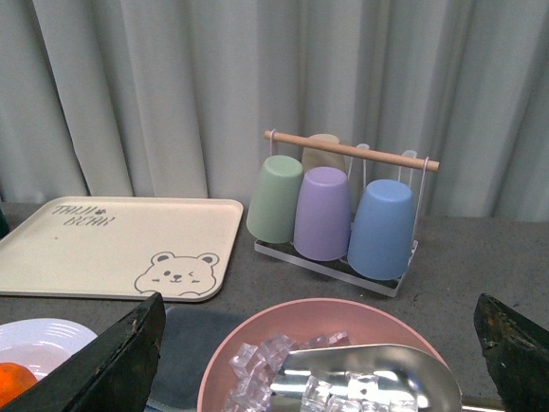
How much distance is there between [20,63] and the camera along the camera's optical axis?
612mm

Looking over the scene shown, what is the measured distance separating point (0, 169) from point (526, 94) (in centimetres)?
95.3

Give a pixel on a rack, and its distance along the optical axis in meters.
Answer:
(357,153), 0.509 meters

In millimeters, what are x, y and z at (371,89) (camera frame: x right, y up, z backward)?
(162, 195, -635)

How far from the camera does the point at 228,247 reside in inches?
23.90

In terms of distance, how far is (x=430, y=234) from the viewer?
639 mm

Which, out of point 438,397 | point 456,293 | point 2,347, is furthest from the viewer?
point 456,293

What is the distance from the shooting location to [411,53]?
0.595 meters

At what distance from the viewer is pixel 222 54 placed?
59.3cm

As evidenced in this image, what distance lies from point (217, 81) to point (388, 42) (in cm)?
28.0

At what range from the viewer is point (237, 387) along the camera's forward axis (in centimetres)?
31.5

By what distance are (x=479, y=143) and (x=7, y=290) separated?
30.36 inches

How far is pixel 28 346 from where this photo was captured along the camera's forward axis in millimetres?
421

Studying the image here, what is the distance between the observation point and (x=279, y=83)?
2.003 ft

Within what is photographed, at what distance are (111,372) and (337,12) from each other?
599 mm

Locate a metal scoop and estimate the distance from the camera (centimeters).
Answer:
(364, 360), 30.8 centimeters

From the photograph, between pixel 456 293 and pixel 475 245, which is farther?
pixel 475 245

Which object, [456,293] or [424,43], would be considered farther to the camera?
[424,43]

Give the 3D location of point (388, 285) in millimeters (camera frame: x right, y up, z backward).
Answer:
(154, -107, -504)
